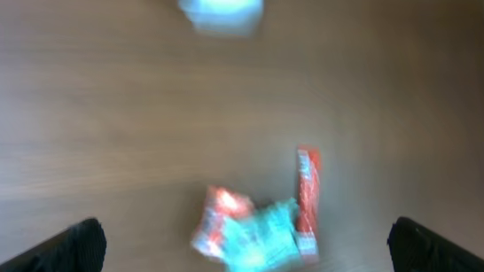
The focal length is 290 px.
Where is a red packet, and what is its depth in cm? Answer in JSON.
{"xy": [308, 153], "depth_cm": 44.0}
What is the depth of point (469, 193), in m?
0.60
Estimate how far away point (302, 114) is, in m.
0.45
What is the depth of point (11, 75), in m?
0.30
